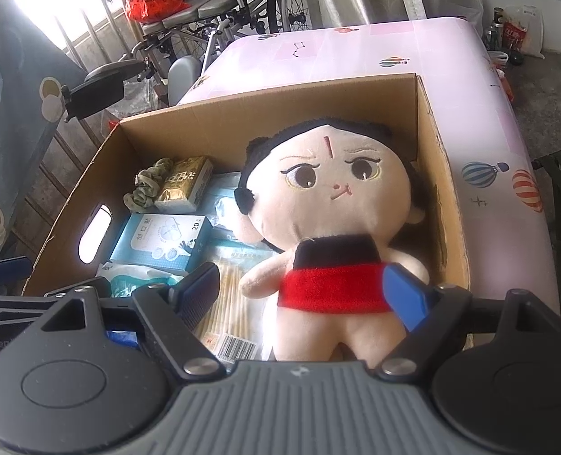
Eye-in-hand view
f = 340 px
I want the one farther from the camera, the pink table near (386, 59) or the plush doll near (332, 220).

the pink table

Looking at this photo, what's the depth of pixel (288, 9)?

1.382 meters

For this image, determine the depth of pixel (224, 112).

0.417 meters

